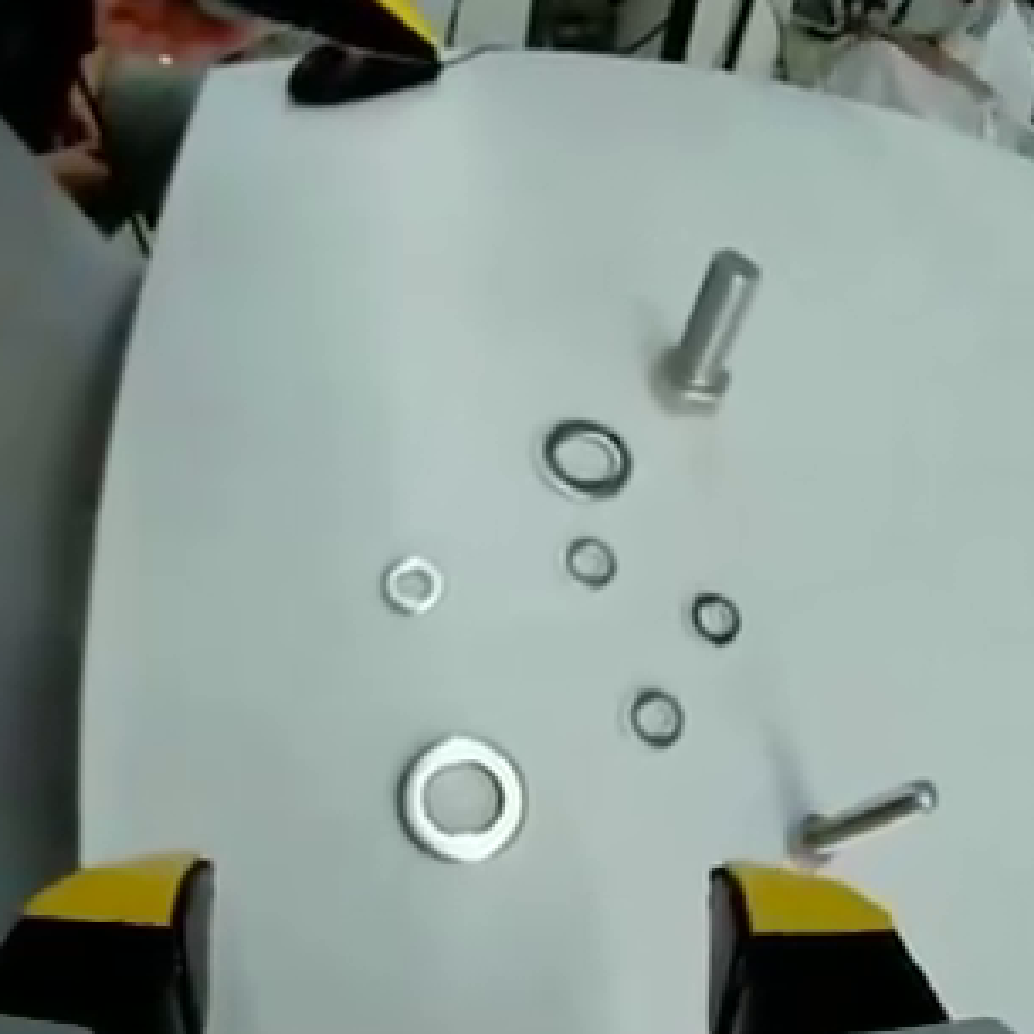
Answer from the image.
In photo terms, if a rope tied to the dark mouse is pulled rightwards, does the dark mouse move toward the centre or away from the centre? Answer: toward the centre
If the robot shifts sideways to the camera's right, does it go toward or away from the dark mouse? Answer: away from
